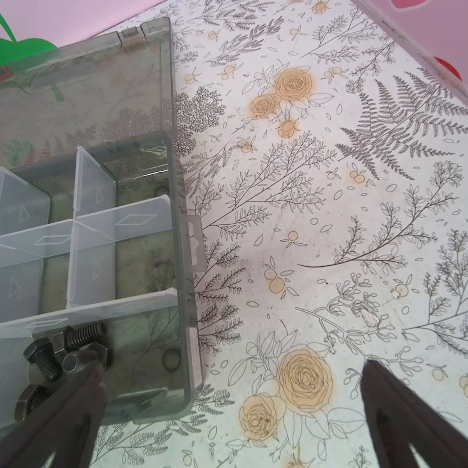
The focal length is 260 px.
How far ahead, along the approach direction, is the black bolt at pixel (x=39, y=353) from the gripper fingers? Give it in mm.
78 millimeters
From the fingertips, how far forward (along the gripper axis) is the grey organiser box at pixel (x=23, y=247)? Give it in mm.
127 millimeters
Should the end effector go left or right so it's aligned with the grey organiser box at pixel (x=23, y=247)?
Left
